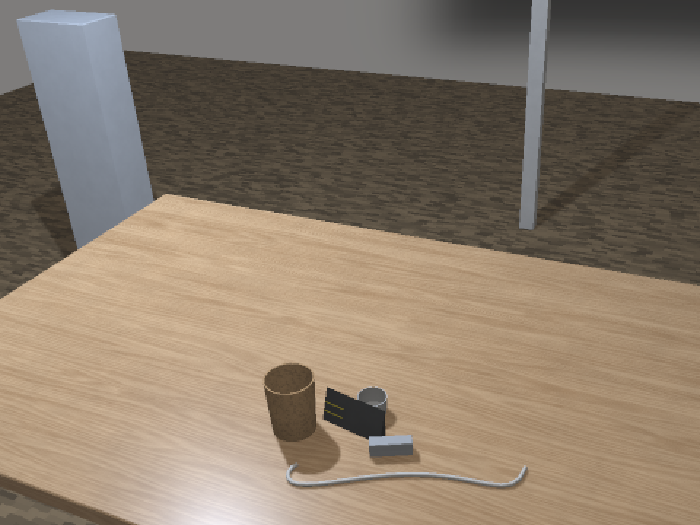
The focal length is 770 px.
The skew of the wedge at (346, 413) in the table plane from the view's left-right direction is 36°.
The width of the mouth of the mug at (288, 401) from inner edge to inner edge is 6.7 centimetres.
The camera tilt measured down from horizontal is 30°.
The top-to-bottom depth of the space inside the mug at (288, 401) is 8.2 centimetres.
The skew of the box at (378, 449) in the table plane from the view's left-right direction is 0°.
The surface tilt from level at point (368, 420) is 72°.
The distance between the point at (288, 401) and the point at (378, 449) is 14.0 centimetres.
